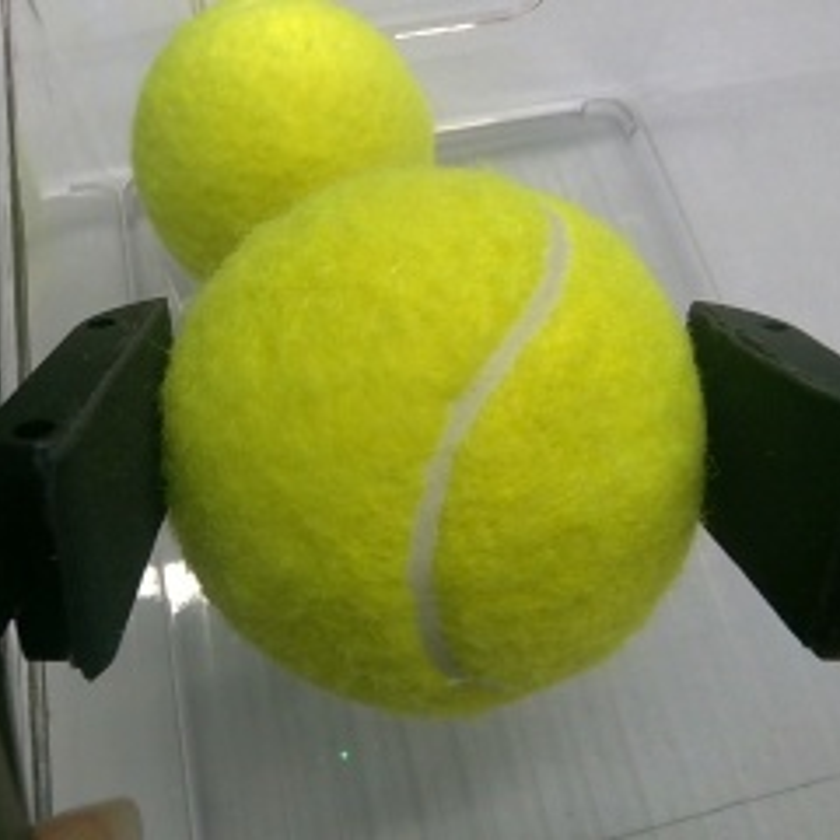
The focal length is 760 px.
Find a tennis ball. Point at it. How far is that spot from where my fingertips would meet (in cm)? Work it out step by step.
Where the fingertips would meet: pixel (410, 387), depth ≈ 10.8 cm
Tennis ball: pixel (432, 400), depth ≈ 7.9 cm
Ahead = object depth - fingertip depth = 7.9 - 10.8 = -2.9 cm
Right of the fingertips ≈ 0.1 cm
Down from the fingertips ≈ 0.3 cm
Distance = √(ahead² + right² + down²) = √((-2.9)² + 0.1² + 0.3²) = 2.9 cm
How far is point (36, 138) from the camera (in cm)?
21.6
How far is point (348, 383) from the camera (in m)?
0.081
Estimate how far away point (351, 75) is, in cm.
14.8
